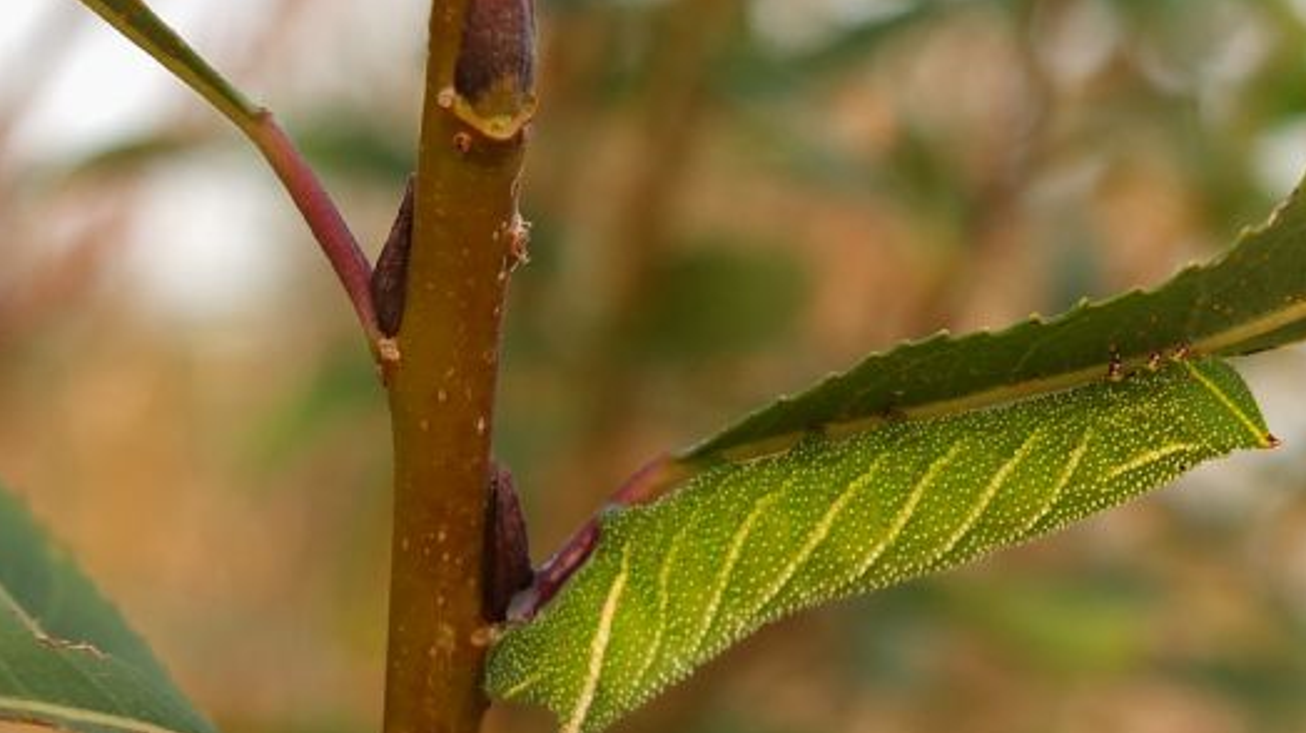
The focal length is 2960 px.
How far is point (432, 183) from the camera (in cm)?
18.7
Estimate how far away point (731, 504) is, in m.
0.199
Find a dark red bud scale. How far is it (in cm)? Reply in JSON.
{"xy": [499, 41], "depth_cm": 18.5}
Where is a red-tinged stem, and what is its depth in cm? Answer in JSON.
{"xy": [322, 223], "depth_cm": 19.4}
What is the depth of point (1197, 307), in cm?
19.3
